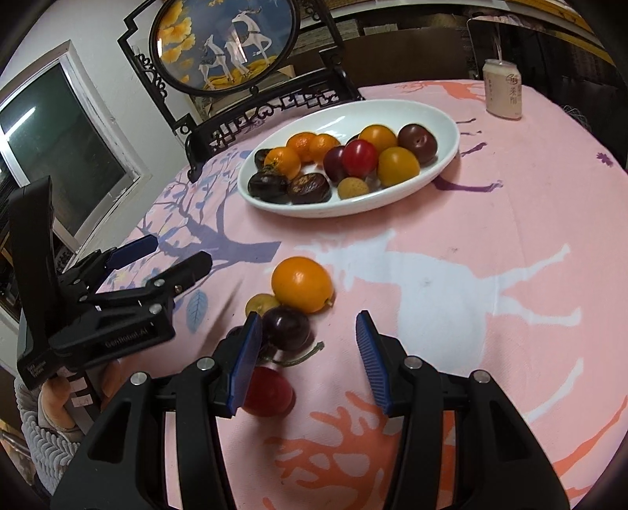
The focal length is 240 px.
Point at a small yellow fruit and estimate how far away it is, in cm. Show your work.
Position in the image: (262, 303)
Opposite edges: (245, 313), (274, 295)
Size in pixels = sqrt((274 - 245)^2 + (313 - 295)^2) = 34 px
Physical size ≈ 2.3 cm
Distance = focal length * physical size / size in pixels = 240 * 2.3 / 34 = 16.2 cm
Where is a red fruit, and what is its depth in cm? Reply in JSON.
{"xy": [269, 391], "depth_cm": 10.9}
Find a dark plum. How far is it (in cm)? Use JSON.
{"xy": [287, 328], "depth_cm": 13.4}
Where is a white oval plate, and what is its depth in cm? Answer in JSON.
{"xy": [444, 118], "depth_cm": 20.7}
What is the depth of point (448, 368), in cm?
10.3
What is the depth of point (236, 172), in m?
0.367
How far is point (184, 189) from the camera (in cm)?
45.1
